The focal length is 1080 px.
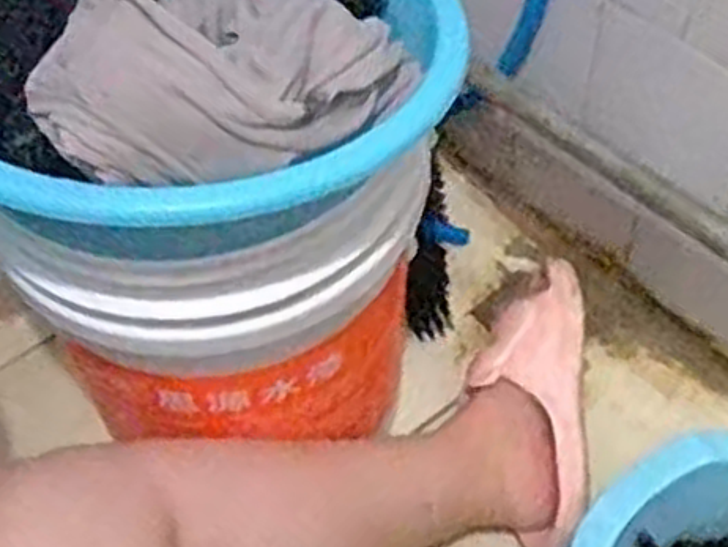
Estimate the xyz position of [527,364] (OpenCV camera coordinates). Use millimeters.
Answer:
(132, 74, 882)

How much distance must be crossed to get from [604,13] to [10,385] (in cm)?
62.7

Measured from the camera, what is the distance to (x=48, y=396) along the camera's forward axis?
3.341 ft

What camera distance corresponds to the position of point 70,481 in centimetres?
64.7

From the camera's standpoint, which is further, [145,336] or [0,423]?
[0,423]

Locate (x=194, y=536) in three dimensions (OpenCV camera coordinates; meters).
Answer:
(-0.107, 0.167, 0.683)

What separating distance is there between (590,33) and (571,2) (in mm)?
30

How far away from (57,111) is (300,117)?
12.1cm

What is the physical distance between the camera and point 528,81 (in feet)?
3.099

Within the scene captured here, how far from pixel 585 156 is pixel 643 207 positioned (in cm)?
6.6

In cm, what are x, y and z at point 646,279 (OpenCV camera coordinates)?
(24.8, 0.5, 96.0)

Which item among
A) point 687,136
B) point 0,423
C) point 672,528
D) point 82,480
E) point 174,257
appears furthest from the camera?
point 0,423

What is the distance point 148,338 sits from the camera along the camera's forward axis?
26.45 inches

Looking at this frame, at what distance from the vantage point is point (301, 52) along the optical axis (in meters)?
0.578

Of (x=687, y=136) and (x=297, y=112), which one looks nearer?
(x=297, y=112)

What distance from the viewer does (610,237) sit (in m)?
0.980

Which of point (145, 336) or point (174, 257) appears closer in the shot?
point (174, 257)

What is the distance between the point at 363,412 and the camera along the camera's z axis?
0.849 m

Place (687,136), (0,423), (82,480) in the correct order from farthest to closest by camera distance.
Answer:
(0,423)
(687,136)
(82,480)

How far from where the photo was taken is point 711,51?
2.633 ft

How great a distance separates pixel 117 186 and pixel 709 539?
51.3cm

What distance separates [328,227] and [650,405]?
1.507ft

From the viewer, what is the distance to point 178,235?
0.574 meters
